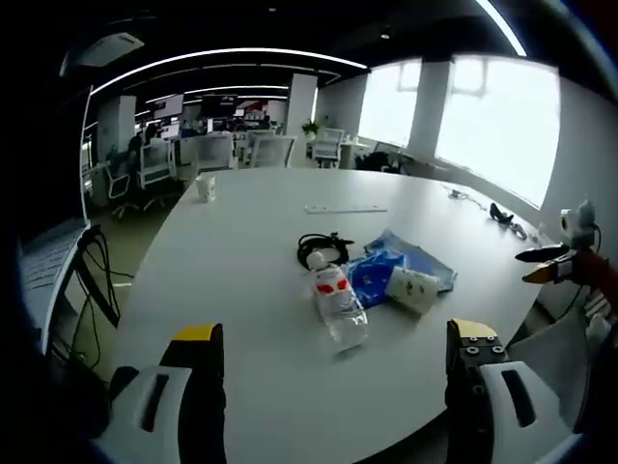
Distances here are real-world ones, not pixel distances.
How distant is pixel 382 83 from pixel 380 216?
13.774 feet

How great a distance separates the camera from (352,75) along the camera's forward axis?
13.276 feet

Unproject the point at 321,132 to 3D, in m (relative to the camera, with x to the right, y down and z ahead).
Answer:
(-0.131, -1.718, 3.024)

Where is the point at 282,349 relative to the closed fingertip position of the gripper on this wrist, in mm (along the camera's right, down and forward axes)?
(-60, 97, 116)

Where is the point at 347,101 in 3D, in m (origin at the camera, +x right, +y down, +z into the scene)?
(0.460, -3.487, 4.386)

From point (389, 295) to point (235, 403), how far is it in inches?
11.18

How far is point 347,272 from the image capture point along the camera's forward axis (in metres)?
0.367

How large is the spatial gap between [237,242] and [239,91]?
6.547 m

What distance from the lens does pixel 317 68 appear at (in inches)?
156.66

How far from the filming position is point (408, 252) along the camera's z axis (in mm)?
467

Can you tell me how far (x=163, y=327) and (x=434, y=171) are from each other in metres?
2.764

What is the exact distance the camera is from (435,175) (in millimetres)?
2260

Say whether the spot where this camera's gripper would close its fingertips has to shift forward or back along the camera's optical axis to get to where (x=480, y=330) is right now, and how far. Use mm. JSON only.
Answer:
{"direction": "back", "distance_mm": 43}

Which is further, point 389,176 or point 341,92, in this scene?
point 341,92

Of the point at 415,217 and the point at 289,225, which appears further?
the point at 415,217

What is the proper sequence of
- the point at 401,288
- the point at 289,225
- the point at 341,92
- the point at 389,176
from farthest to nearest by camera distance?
the point at 341,92
the point at 389,176
the point at 289,225
the point at 401,288

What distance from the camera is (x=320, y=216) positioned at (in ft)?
1.956

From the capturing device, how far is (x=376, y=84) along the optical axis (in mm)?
3445

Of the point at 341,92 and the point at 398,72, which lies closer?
the point at 398,72

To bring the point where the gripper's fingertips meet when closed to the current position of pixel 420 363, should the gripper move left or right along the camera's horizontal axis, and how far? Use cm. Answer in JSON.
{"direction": "right", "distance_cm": 13.4}

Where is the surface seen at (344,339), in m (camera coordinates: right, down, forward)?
(0.021, 0.138, 0.257)

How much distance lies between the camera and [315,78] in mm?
4507

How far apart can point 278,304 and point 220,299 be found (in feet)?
0.326

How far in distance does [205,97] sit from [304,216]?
312.5 centimetres

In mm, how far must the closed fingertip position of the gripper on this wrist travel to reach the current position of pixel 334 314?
146

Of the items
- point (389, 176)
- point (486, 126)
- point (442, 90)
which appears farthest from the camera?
point (442, 90)

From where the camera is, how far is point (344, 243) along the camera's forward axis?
1.500ft
